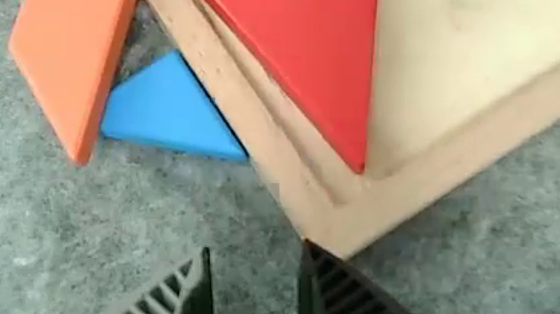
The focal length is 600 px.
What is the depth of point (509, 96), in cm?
15.5
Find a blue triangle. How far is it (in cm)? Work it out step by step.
Position in the image: (165, 111)
Edges: (173, 149), (188, 64)
Span in the image = sqrt((188 - 173)^2 + (149 - 64)^2) = 86 px
Actual span: about 2.2 cm
Depth = focal length * actual span / span in the image = 600 * 2.2 / 86 = 15.3 cm
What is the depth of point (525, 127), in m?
0.151
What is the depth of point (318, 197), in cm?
14.9
